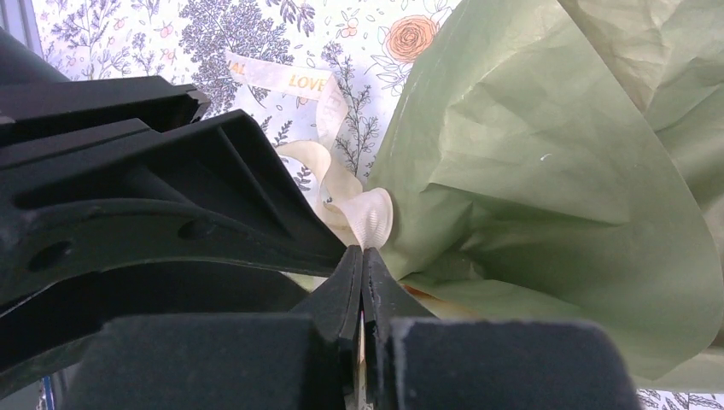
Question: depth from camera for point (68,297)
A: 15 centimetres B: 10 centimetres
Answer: B: 10 centimetres

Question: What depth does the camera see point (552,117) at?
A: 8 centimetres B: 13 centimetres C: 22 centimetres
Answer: B: 13 centimetres

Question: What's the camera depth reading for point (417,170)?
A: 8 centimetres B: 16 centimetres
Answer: B: 16 centimetres

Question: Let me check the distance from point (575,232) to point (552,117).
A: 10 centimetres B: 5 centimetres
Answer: B: 5 centimetres

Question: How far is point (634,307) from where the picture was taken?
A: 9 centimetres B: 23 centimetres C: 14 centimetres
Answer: C: 14 centimetres

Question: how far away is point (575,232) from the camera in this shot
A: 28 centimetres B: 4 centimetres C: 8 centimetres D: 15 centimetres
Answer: D: 15 centimetres

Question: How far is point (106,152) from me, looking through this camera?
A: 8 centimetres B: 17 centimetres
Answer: A: 8 centimetres

